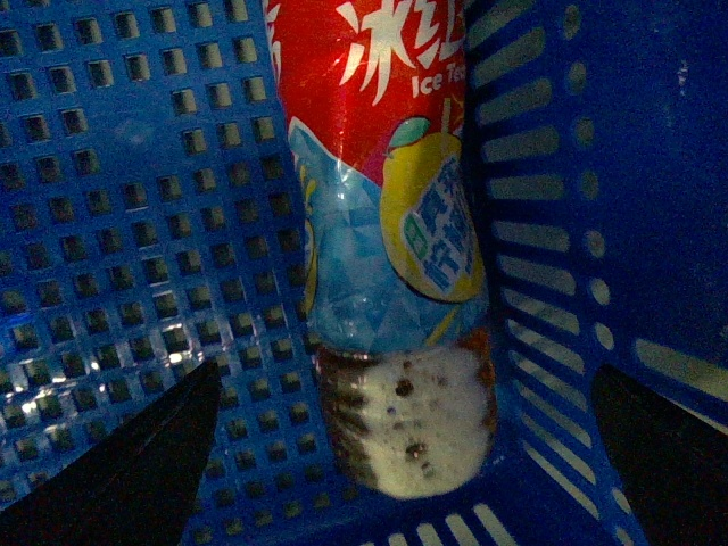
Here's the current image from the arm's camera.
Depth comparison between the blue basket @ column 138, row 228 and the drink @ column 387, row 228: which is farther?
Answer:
blue basket
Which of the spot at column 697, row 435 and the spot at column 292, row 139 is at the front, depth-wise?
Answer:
spot at column 697, row 435
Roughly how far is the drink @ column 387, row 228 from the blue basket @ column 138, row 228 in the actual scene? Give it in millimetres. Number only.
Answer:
102
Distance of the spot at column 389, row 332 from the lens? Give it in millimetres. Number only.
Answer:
134
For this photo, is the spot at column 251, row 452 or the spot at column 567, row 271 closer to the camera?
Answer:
spot at column 567, row 271
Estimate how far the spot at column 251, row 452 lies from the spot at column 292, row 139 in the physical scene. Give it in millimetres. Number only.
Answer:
128
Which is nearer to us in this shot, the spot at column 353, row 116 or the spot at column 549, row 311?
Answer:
spot at column 353, row 116
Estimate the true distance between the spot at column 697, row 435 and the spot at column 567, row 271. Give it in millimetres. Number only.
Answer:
71
